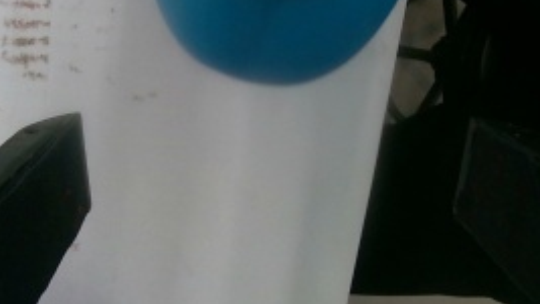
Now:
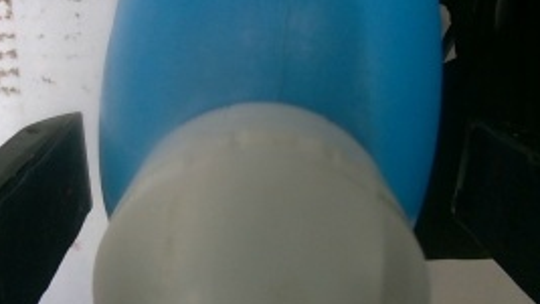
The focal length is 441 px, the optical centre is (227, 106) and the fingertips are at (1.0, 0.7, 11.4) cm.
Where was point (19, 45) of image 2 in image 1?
[52, 33]
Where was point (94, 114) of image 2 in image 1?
[114, 106]
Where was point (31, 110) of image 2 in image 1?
[54, 96]
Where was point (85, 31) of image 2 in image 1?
[118, 25]
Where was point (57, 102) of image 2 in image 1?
[81, 91]
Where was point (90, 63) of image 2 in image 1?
[117, 56]
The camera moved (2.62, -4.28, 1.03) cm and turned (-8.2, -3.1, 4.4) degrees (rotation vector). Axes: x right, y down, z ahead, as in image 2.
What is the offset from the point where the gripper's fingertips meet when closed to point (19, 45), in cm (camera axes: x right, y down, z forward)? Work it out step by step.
In image 1: (52, 33)
Lens distortion: small
Corrected for the turn = (52, 33) rotated by (8.2, 3.1, -4.4) degrees = (66, -18)
Disparity in y = -18 - 45 = -63 px
Pixels from centre = -18 - 106 = -124 px
Depth = (focal length * move down - pixels from centre * move ahead) / disparity = (441 * (-4.28) - (-124) * 1.03) / (-63) = (-1887.48 - (-127.72)) / (-63) = -1759.76 / (-63) = 27.9 cm
Right of the camera = (x - centre x) * depth / focal length = (19 - 227) * 27.9 / 441 = -13.2 cm
Down from the camera = (y - centre y) * depth / focal length = (45 - 106) * 27.9 / 441 = -3.9 cm
Offset = (right, down, depth) - fingertips = (-13.2, -3.9, 27.9) - (1.0, 0.7, 11.4) = (-14.2, -4.6, 16.5) cm
Between the fingers? no
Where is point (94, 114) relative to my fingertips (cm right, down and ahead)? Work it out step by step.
In image 1: (114, 106)
Lens distortion: small
Corrected for the turn = (114, 106) rotated by (8.2, 3.1, -4.4) degrees = (136, 51)
Disparity in y = 51 - 114 = -63 px
Pixels from centre = 51 - 106 = -55 px
Depth = (focal length * move down - pixels from centre * move ahead) / disparity = (441 * (-4.28) - (-55) * 1.03) / (-63) = (-1887.48 - (-56.65)) / (-63) = -1830.83 / (-63) = 29.1 cm
Right of the camera = (x - centre x) * depth / focal length = (94 - 227) * 29.1 / 441 = -8.8 cm
Down from the camera = (y - centre y) * depth / focal length = (114 - 106) * 29.1 / 441 = 0.5 cm
Offset = (right, down, depth) - fingertips = (-8.8, 0.5, 29.1) - (1.0, 0.7, 11.4) = (-9.8, -0.2, 17.7) cm
Between the fingers? no
